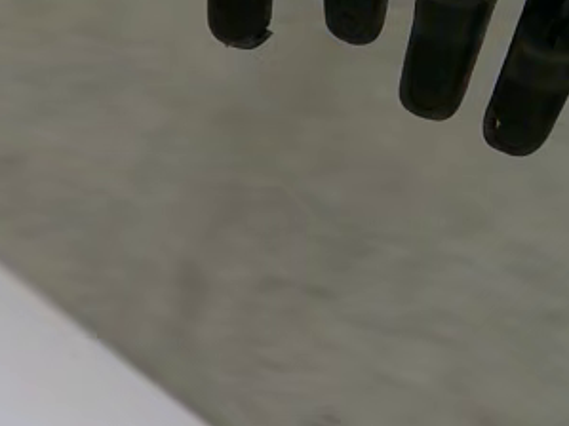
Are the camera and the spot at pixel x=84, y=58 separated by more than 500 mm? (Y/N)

Y.

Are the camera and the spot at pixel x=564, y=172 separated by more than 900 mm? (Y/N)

N.

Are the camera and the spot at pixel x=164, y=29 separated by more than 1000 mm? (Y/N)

N.

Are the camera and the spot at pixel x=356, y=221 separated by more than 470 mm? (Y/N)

Y.

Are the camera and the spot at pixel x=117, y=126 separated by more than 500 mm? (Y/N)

Y.

